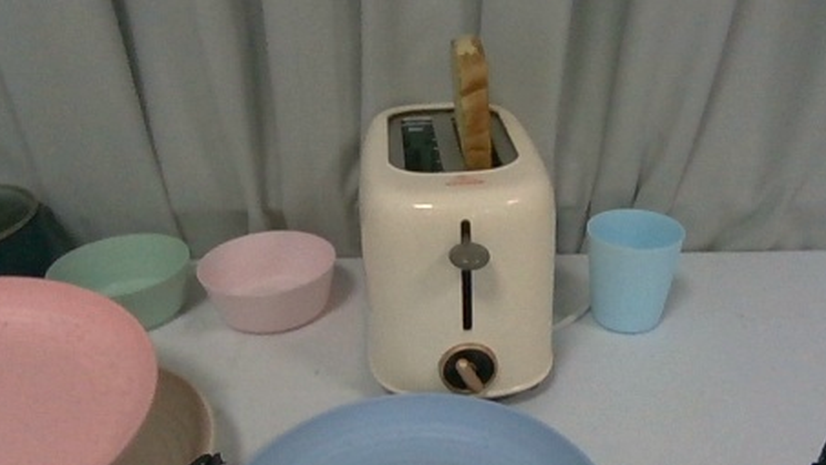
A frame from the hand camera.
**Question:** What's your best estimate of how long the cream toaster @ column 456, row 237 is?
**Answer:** 195 mm

